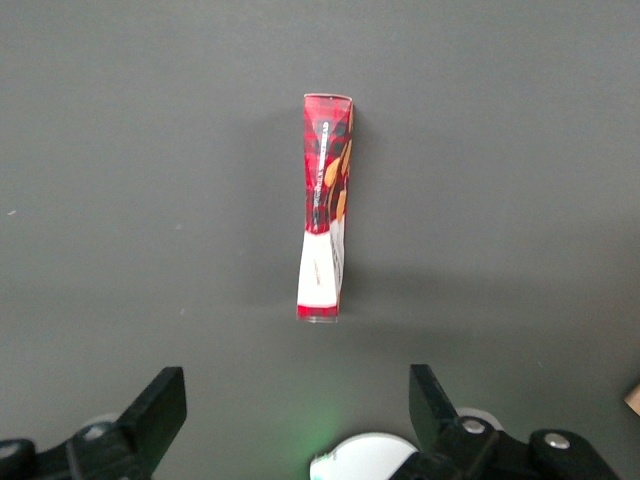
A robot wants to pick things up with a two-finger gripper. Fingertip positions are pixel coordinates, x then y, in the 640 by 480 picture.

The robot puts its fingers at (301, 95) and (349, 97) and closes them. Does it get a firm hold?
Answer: No

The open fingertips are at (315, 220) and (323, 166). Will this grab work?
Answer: No

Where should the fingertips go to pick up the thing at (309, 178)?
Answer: [[297, 211], [341, 214]]

